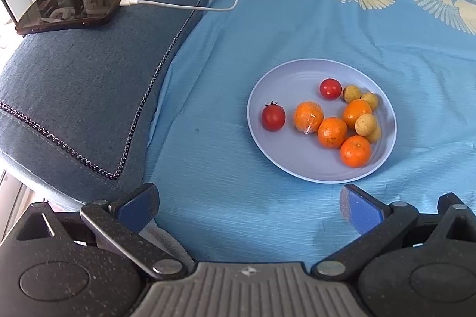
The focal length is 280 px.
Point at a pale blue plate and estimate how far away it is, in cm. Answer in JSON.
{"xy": [296, 161], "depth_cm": 32.2}
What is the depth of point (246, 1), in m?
0.542
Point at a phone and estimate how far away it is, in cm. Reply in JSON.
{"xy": [72, 8], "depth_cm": 27.4}
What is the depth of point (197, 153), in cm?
34.1
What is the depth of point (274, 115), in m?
0.340
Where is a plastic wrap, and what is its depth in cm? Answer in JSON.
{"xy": [308, 115], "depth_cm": 32.8}
